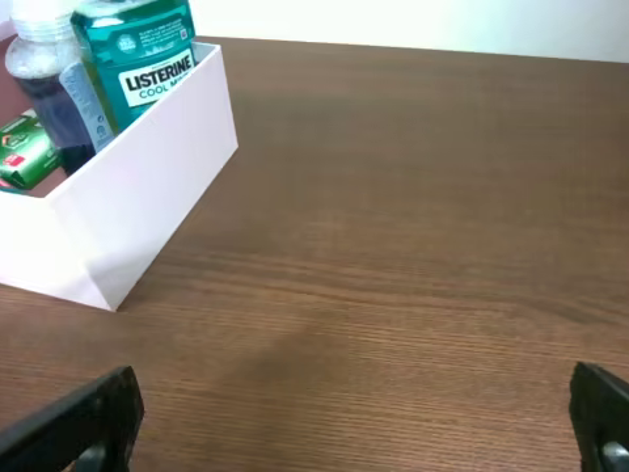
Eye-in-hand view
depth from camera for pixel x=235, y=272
0.298 meters
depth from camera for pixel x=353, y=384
0.238 meters
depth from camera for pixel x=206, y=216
0.337 meters
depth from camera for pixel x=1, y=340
0.265 meters
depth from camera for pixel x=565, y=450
0.208 meters
